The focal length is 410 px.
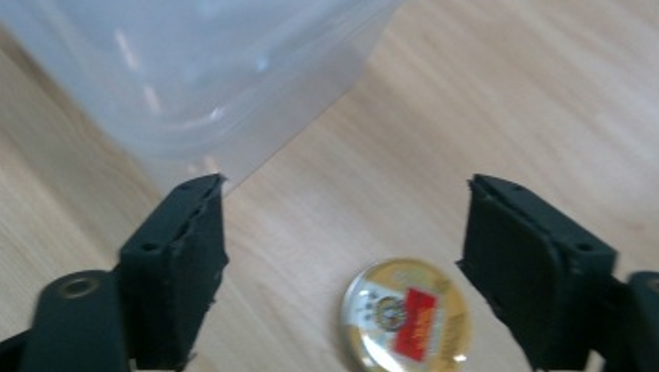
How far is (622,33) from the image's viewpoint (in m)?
0.373

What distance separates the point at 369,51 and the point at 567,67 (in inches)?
6.76

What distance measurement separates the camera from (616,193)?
12.27 inches

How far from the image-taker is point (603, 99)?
0.341m

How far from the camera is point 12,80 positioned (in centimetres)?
24.2

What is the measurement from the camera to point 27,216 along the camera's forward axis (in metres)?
0.219

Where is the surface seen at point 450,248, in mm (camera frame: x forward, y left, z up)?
(268, -77, -40)

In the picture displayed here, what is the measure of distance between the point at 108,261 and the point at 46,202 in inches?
1.97

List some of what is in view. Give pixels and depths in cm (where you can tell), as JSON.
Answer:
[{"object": "round gold badge", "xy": [403, 323], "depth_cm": 22.2}, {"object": "clear plastic box", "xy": [176, 46]}, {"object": "wooden table", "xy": [518, 108], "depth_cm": 31.9}]

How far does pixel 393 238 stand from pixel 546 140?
0.150m

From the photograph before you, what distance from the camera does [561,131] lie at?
0.321m

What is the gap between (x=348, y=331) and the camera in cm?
21.7

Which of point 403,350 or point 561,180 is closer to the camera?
point 403,350

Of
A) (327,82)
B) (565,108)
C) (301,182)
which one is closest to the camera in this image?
(301,182)

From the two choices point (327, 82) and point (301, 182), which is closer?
point (301, 182)

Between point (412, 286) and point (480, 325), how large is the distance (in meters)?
0.061

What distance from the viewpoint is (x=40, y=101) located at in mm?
241

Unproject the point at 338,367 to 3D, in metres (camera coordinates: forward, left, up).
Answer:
(0.230, -0.005, -0.101)
